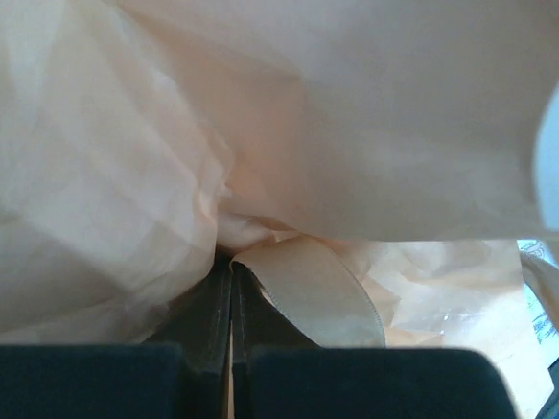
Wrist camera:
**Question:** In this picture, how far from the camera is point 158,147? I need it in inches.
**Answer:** 4.3

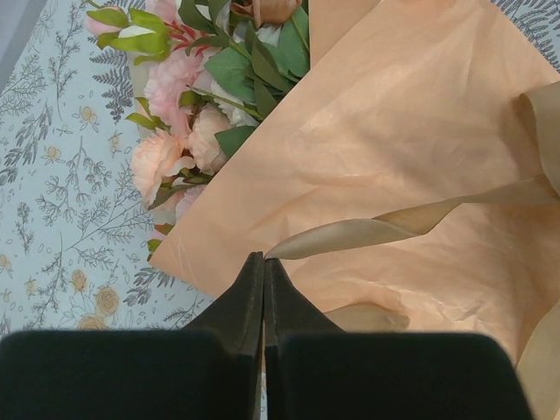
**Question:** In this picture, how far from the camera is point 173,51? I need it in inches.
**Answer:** 9.9

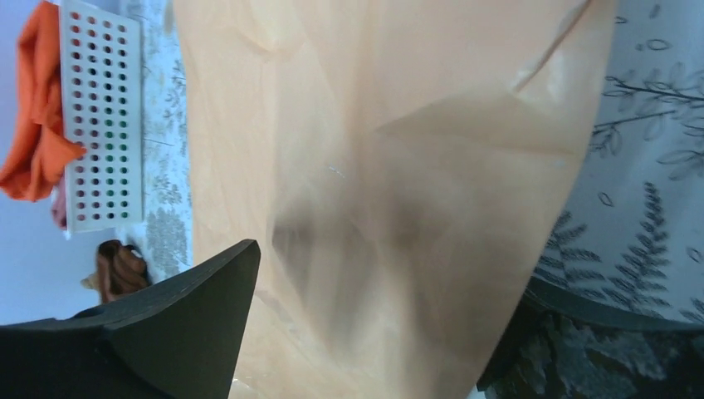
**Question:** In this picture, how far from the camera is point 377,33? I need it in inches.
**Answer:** 5.2

